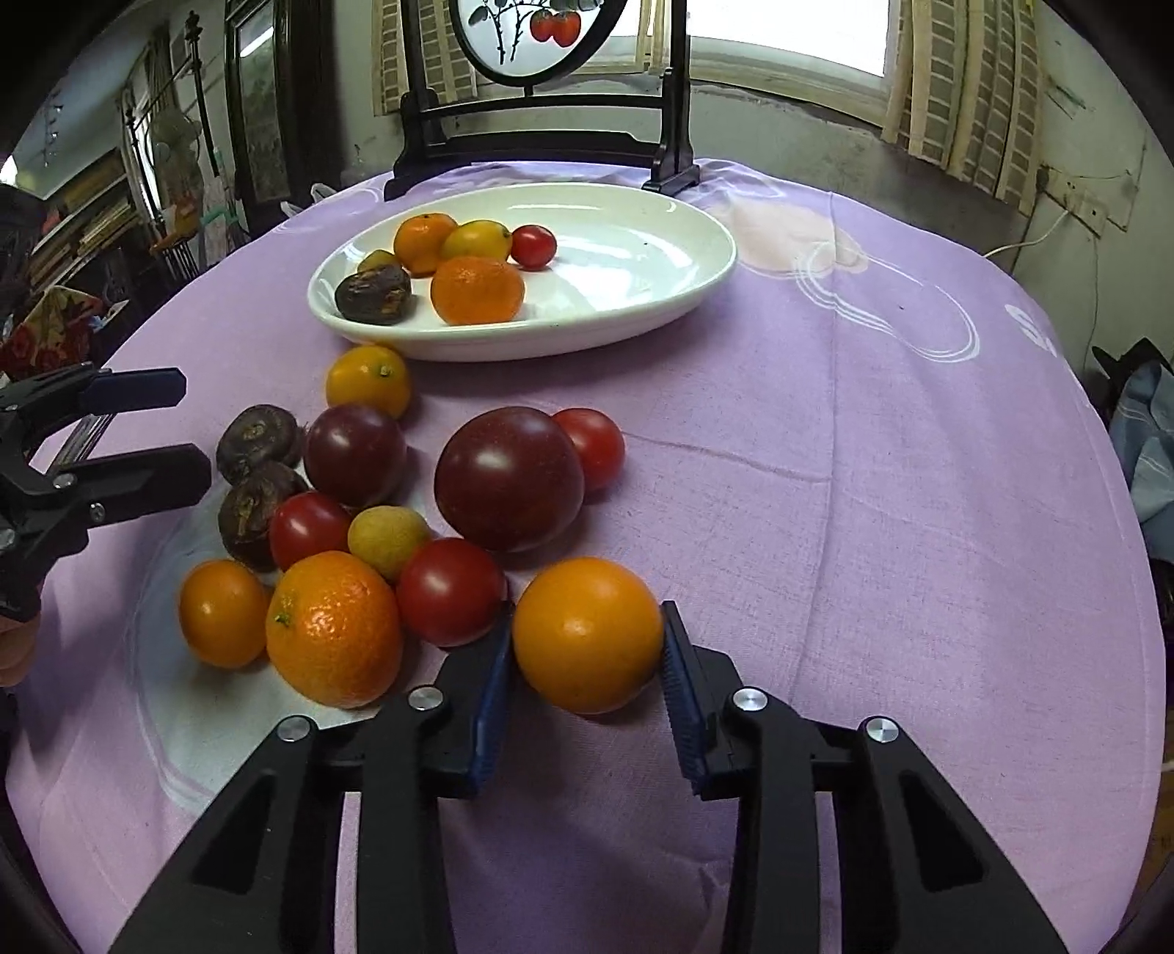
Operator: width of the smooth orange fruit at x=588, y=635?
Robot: 0.036 m
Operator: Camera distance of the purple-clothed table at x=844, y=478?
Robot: 0.159 m
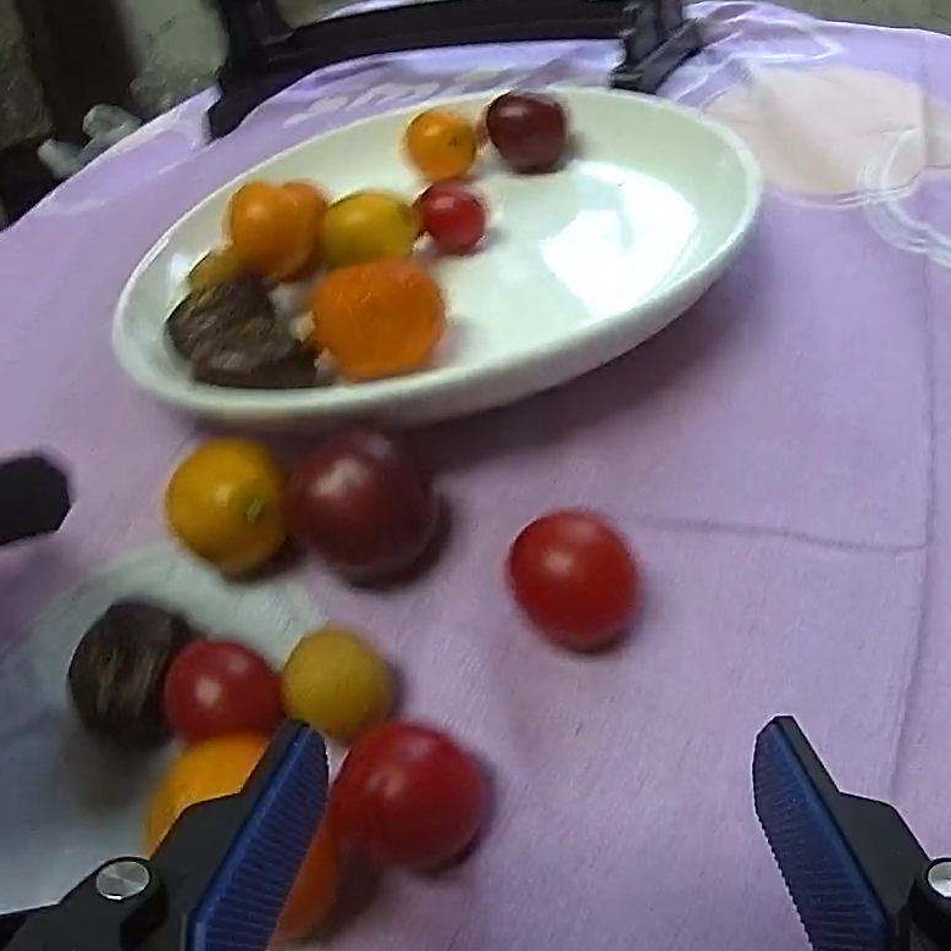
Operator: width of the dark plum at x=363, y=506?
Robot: 0.040 m
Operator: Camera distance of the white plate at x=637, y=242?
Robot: 0.274 m
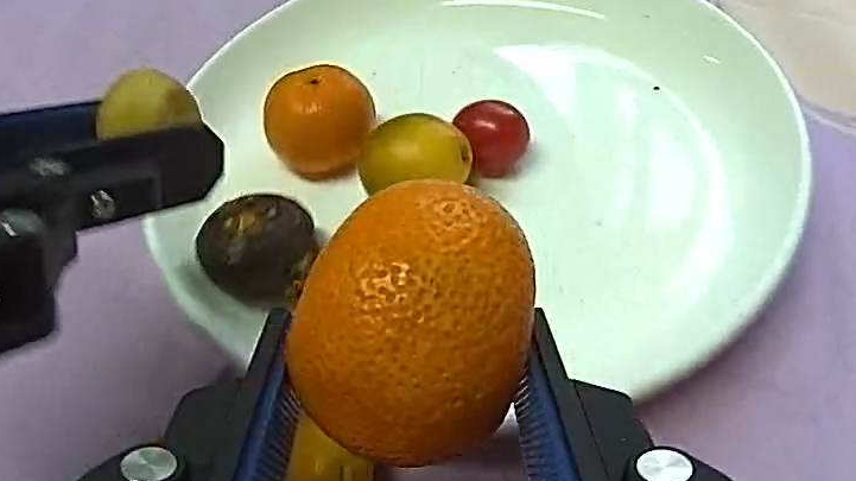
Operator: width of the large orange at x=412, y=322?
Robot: 0.034 m
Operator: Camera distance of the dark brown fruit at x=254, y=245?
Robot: 0.246 m
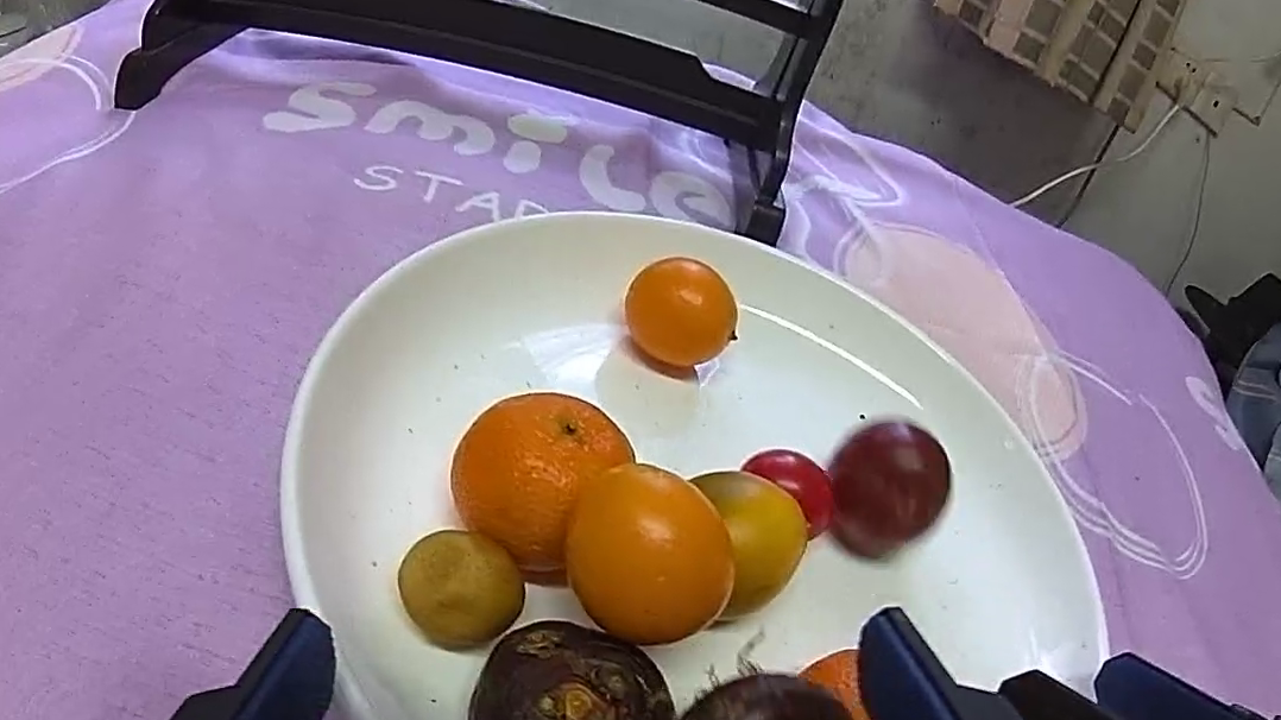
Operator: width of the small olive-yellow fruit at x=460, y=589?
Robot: 0.027 m
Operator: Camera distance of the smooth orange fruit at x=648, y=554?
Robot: 0.145 m
